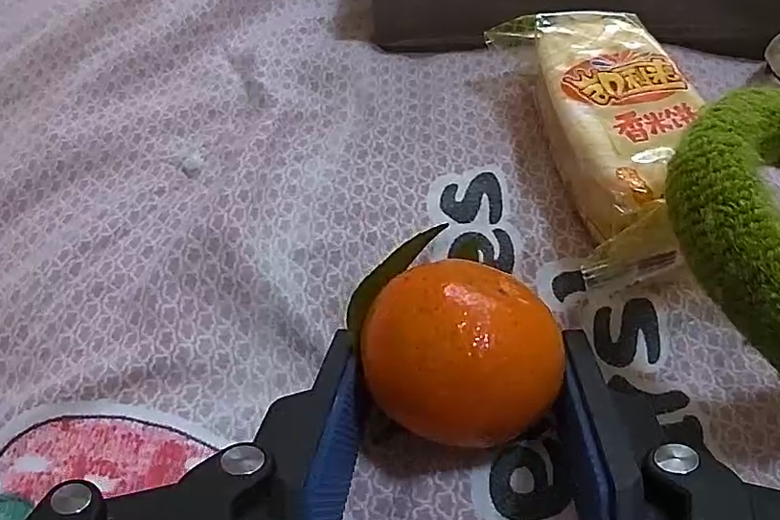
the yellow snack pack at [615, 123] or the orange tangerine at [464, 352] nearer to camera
It looks like the orange tangerine is nearer.
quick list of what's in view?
gripper jaws, orange fruit with leaf, wrapped snack, green fuzzy object, patterned cloth
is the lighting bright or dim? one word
dim
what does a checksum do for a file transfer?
It lets you check whether the data got corrupted along the way.
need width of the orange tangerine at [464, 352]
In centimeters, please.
3.7 cm, roughly.
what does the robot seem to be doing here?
grasping a piece of fruit
